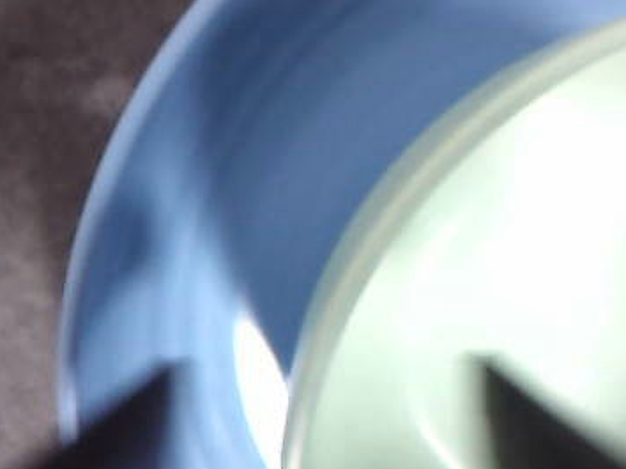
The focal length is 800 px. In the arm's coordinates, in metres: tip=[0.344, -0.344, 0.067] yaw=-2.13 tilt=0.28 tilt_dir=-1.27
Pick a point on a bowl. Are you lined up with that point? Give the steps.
Bowl: pixel (598, 291)
Where the gripper would land: (303, 312)
Gap right in the picture ≈ 0.060 m
Gap up in the picture ≈ 0.002 m
Picture right, in the arm's axes = (cos(yaw), sin(yaw)) = (cos(-2.13), sin(-2.13)) = (-0.531, -0.848)
Picture up, in the arm's axes = (-sin(yaw), cos(yaw)) = (0.848, -0.531)
Move = gap right × picture right + gap up × picture up = 0.060 × (-0.531, -0.848) + 0.002 × (0.848, -0.531) = (-0.030, -0.052) m
Target = tip + move = (0.344, -0.344) + (-0.030, -0.052) = (0.314, -0.396) m
Distance to move = √((-0.030)² + (-0.052)²) = 0.060 m
Lined up (within 0.02 m)? 0.060 ≥ 0.02, so no
